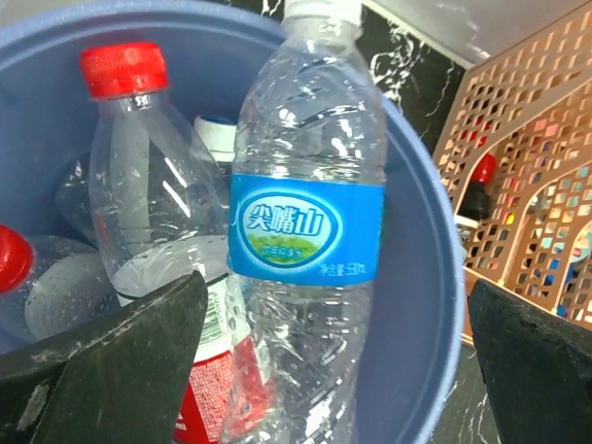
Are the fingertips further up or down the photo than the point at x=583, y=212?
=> The fingertips are further down in the photo.
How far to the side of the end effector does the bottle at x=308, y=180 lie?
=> It's 1.1 cm left.
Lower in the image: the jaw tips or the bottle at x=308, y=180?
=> The jaw tips are lower in the image.
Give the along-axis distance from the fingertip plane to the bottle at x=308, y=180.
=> 3.9 cm from the fingertips.
